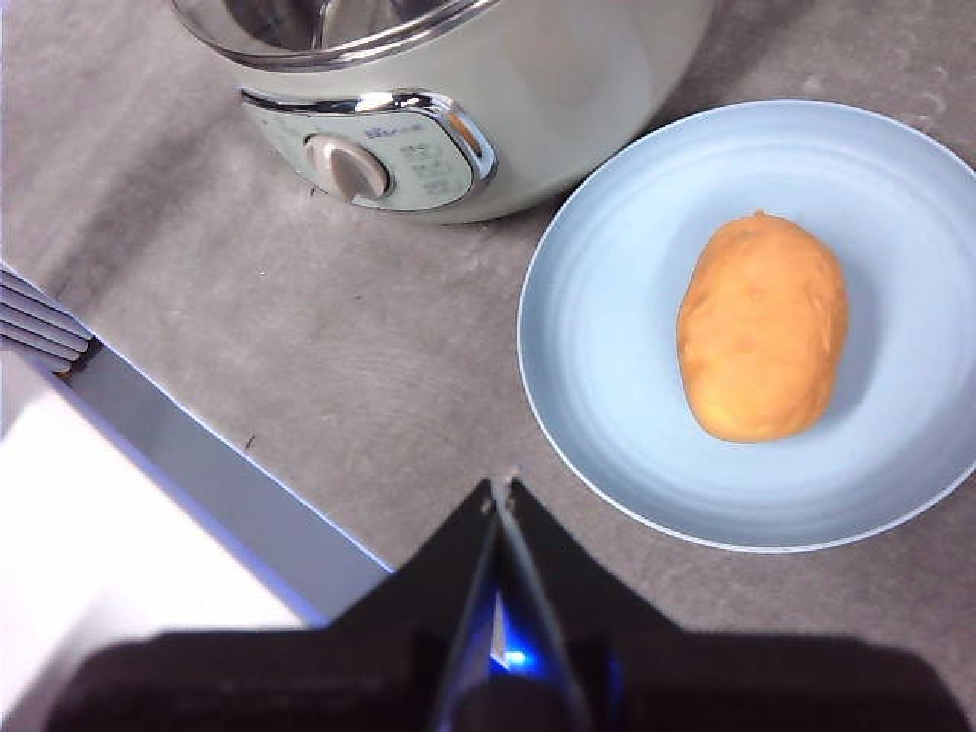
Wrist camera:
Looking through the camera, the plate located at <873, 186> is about 302mm away.
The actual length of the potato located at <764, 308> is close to 87mm.
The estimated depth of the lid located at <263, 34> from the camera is 320mm.
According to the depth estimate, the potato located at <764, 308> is 249mm from the camera.
